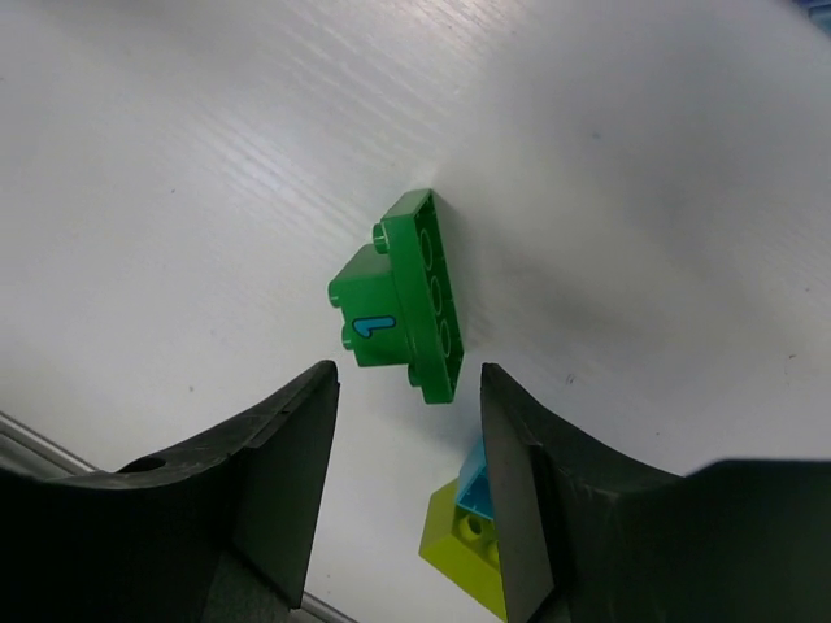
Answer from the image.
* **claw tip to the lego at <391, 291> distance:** 1.0 in
